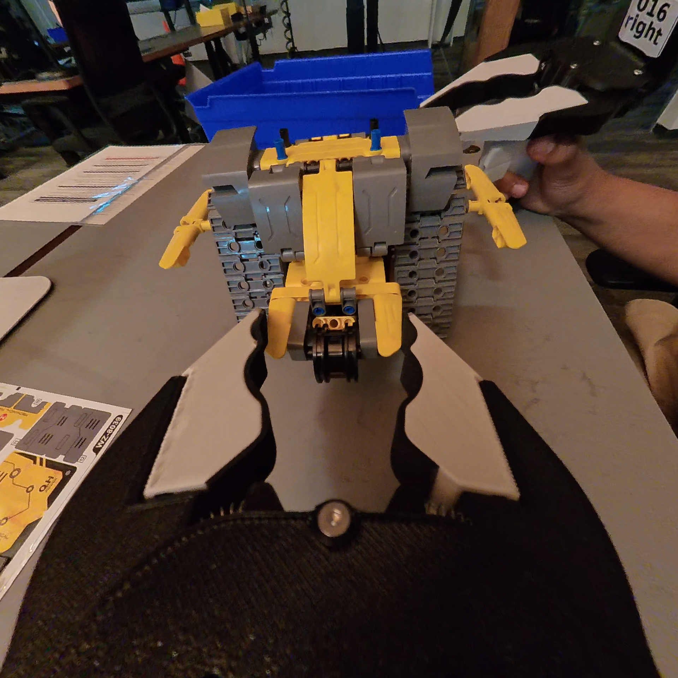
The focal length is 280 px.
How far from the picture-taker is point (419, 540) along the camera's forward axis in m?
0.049

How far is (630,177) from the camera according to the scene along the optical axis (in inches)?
69.17

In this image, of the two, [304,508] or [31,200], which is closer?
[304,508]

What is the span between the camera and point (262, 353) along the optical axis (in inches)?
4.02

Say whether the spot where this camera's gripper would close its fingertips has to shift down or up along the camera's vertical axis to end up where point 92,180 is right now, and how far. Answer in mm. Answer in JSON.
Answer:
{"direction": "up", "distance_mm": 254}

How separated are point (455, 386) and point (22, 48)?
2706mm

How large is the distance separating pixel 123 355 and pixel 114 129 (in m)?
1.943

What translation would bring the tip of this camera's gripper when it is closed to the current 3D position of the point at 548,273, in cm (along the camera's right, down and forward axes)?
(18.7, -4.4, 10.1)

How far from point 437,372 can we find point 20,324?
1.241 ft

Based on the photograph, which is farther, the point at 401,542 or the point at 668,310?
the point at 668,310

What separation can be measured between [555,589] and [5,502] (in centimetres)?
27.3

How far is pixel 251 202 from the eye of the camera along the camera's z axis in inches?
5.20

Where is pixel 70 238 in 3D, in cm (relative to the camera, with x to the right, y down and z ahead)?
(-34.3, -12.8, 36.3)

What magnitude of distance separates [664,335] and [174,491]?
346 millimetres

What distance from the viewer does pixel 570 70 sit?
20.6cm

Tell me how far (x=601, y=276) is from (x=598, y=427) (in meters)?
0.301

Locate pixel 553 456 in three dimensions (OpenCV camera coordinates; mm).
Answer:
(51, 28, 67)

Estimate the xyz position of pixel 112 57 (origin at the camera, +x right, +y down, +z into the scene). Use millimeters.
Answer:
(-1147, -1423, 1438)

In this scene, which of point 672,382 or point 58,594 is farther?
point 672,382

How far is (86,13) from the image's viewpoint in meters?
1.273

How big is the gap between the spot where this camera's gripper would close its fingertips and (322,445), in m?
0.085

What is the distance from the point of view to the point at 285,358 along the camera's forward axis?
0.722 ft

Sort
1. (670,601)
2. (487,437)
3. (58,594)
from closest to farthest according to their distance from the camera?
(58,594), (487,437), (670,601)

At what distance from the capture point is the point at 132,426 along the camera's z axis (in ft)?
0.244

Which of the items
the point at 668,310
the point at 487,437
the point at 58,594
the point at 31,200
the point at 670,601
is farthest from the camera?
the point at 31,200

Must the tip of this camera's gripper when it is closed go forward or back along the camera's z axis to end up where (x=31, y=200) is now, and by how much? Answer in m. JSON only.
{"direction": "forward", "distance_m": 0.294}

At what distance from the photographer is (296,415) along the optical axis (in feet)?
0.626
